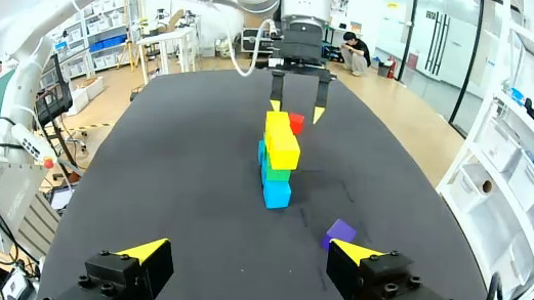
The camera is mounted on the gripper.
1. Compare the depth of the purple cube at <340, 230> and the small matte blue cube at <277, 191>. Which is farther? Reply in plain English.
Between the purple cube at <340, 230> and the small matte blue cube at <277, 191>, the more distant from the lens is the small matte blue cube.
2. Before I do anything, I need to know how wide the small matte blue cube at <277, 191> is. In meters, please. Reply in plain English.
The width of the small matte blue cube at <277, 191> is 0.035 m.
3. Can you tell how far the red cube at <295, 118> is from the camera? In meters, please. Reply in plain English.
The red cube at <295, 118> appears at a camera distance of 0.419 m.
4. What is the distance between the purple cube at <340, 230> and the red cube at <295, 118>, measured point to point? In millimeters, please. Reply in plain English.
distance from the purple cube at <340, 230> to the red cube at <295, 118> is roughly 254 mm
